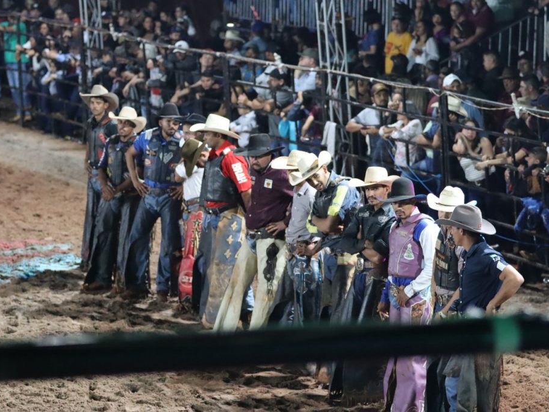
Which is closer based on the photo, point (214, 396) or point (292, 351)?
point (292, 351)

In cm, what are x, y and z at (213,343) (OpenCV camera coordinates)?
(-6, 14, 191)

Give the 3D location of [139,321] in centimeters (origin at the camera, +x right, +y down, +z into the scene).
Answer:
(-135, 115, 1843)

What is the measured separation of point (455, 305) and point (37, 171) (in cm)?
1941

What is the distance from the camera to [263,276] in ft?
53.4

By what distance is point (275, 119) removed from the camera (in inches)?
1000

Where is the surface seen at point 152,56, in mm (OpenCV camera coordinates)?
(-2059, -2523, 31136)

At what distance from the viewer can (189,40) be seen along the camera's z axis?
112 ft

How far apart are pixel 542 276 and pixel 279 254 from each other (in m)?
4.52

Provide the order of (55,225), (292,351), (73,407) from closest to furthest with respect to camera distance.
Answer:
(292,351), (73,407), (55,225)

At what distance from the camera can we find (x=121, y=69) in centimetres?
3167

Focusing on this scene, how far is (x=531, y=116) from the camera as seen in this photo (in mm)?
20298

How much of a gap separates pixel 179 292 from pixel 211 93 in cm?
911

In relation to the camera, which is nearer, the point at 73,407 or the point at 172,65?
the point at 73,407

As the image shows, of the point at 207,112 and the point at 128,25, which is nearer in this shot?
the point at 207,112

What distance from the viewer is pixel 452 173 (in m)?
20.8

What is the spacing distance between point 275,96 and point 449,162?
550cm

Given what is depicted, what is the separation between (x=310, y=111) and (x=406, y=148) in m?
3.65

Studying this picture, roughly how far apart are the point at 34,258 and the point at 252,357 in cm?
2074

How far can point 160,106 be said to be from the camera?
96.0ft

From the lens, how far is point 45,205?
27.0m

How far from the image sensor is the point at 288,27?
1315 inches

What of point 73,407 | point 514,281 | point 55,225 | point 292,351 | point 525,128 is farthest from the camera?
point 55,225
